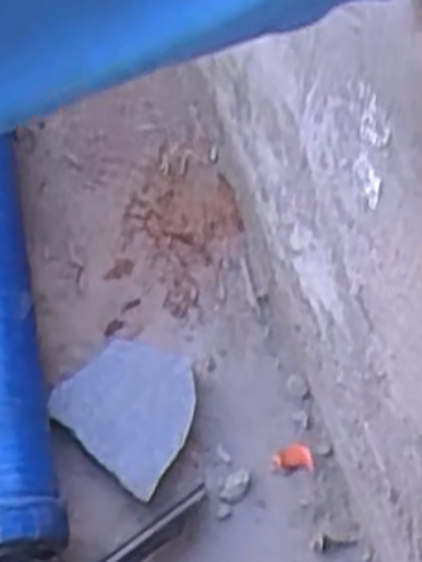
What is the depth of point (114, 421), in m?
0.698
